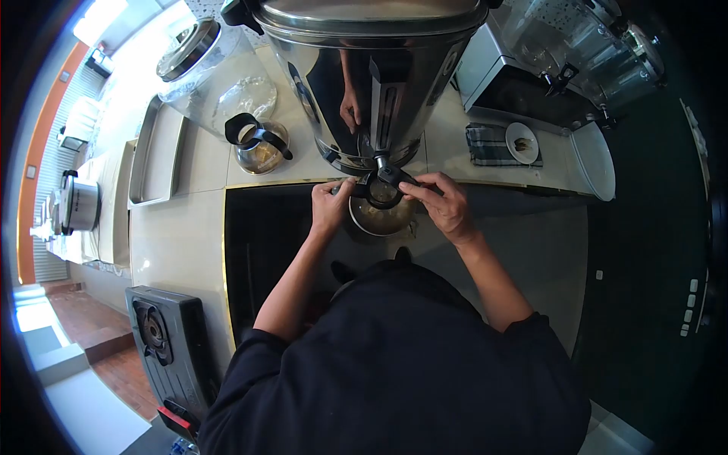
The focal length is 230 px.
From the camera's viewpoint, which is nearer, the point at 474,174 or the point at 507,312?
the point at 507,312

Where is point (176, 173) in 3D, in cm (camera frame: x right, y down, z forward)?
(-69.5, -21.8, 61.5)

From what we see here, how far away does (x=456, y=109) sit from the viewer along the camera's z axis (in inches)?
25.28

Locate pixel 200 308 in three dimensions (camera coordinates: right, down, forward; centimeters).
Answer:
(-52.9, 23.7, 57.1)

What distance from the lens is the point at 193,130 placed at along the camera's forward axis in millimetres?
609

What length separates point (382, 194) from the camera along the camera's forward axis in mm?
585

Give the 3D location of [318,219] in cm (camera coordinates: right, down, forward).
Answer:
(-9.4, -2.7, 44.2)

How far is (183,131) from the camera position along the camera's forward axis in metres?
0.606

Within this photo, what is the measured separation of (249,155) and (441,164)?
0.528 m

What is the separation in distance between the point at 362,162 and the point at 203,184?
0.526 m

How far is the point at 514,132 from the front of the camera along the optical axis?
0.598 meters

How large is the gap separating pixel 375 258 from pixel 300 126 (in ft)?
3.440

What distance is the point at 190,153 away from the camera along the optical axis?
2.020ft

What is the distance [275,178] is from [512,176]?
0.743 metres

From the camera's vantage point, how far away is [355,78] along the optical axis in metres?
0.281

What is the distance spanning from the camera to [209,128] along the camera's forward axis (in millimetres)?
612

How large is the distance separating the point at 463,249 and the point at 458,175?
317 millimetres

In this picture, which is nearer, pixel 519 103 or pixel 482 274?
pixel 482 274

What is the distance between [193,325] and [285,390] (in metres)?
0.574

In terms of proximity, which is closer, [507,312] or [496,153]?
[507,312]

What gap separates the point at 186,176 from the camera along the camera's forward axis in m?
0.615
